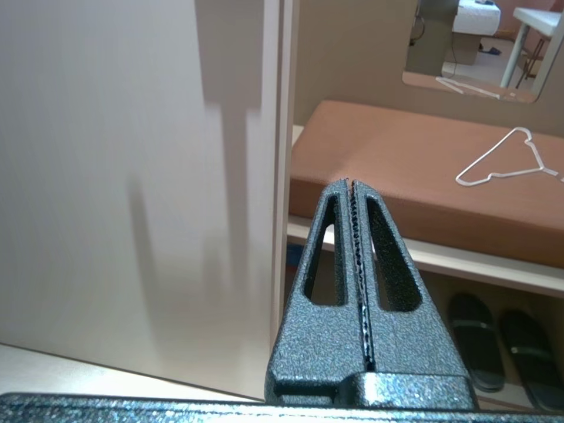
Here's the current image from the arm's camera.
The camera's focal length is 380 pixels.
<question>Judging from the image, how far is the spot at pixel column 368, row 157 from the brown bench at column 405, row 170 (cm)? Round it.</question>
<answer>8 centimeters</answer>
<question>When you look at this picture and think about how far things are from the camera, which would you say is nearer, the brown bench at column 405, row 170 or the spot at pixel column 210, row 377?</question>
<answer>the brown bench at column 405, row 170</answer>
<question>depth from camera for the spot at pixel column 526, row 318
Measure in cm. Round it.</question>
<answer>89 centimeters</answer>
